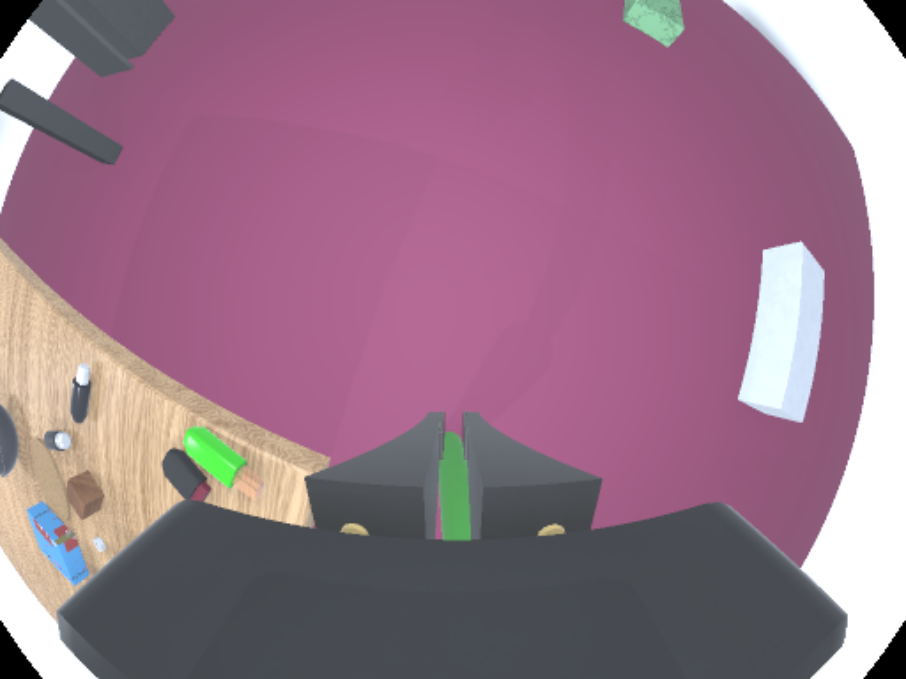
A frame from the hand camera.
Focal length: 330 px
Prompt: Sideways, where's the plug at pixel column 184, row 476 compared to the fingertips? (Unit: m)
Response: Probably 0.155 m left.

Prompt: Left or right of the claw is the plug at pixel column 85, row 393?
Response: I'm going with left.

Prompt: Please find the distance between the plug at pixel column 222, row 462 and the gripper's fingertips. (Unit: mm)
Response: roughly 125 mm

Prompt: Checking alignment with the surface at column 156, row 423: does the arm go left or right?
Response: Going by the photo, left.

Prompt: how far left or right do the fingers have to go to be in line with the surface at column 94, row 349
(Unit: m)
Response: Approximately 0.262 m left.

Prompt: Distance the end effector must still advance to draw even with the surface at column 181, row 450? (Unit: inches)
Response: 0.4 in more.

